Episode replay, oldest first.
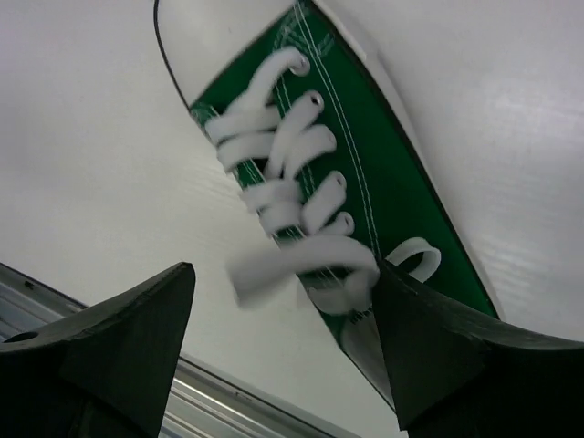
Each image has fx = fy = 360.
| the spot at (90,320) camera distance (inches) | 3.4 |
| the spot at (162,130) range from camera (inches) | 9.9 |
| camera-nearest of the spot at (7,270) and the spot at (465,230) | spot at (465,230) |
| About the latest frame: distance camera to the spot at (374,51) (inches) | 7.4 |
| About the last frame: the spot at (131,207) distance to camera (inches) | 11.0 |
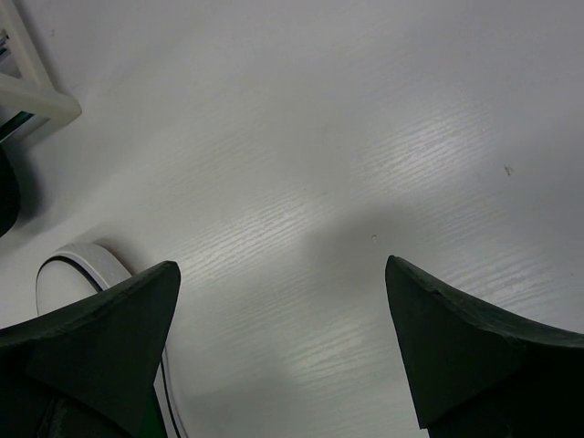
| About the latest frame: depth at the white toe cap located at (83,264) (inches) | 10.3 |
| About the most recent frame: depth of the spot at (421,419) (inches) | 4.3 |
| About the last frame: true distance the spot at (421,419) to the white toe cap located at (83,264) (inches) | 9.8 |
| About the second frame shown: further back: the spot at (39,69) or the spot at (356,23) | spot at (39,69) |
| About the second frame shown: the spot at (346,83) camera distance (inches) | 9.5 |
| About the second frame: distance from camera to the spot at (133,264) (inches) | 11.3 |
